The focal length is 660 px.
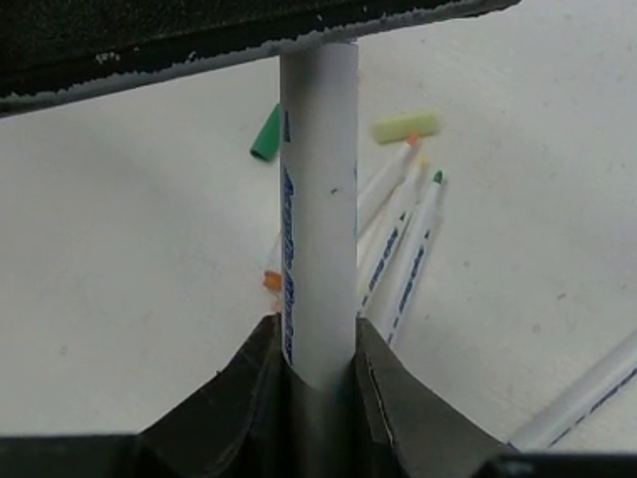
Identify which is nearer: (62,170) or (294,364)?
(294,364)

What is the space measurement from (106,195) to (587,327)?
10.10 inches

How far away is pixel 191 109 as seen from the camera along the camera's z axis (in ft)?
1.226

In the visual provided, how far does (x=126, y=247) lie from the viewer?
0.353 m

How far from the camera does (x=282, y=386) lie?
0.362 ft

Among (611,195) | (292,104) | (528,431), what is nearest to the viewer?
(292,104)

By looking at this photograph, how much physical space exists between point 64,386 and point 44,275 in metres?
0.063

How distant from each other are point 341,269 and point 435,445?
36mm

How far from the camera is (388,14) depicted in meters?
0.082

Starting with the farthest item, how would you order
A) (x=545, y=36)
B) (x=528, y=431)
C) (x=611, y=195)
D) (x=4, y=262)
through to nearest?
1. (x=4, y=262)
2. (x=545, y=36)
3. (x=611, y=195)
4. (x=528, y=431)

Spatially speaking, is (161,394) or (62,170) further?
(62,170)

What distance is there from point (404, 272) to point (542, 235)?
0.066 meters

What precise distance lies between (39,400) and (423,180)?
223 millimetres

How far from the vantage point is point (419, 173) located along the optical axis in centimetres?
32.8

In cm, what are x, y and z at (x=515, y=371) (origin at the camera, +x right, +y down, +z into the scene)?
(8.6, 5.8, 28.6)

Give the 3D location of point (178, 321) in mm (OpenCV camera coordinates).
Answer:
(-70, 41, 331)

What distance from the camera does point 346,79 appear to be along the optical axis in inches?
4.02

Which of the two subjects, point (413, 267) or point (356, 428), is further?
point (413, 267)

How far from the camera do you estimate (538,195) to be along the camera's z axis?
12.24 inches

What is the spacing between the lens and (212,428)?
8.5 cm

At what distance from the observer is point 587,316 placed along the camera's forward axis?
0.943 ft

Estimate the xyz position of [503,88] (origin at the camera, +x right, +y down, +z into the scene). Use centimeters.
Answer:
(9.4, -7.7, 33.4)

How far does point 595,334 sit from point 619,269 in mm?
32
